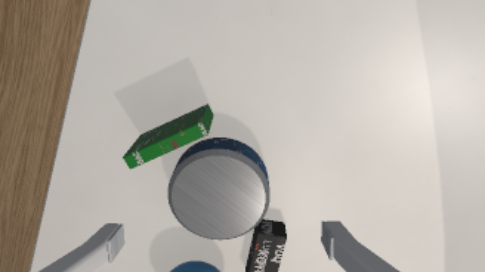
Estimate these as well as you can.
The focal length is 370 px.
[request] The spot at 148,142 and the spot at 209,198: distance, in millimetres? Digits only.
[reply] 68
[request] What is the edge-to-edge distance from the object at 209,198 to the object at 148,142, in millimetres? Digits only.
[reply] 15
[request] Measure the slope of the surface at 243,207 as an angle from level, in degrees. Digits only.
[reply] 0
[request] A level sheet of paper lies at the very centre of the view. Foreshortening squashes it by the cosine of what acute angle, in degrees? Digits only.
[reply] 20
